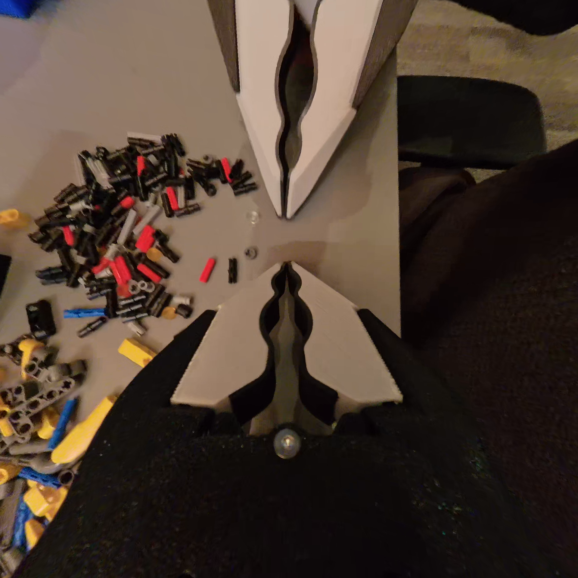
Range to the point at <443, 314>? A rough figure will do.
0.15 m
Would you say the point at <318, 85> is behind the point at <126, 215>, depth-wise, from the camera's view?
no
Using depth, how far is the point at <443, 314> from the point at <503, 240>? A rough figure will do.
0.05 m
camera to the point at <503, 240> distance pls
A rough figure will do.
0.14 m
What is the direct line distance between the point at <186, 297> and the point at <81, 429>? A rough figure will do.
0.09 m
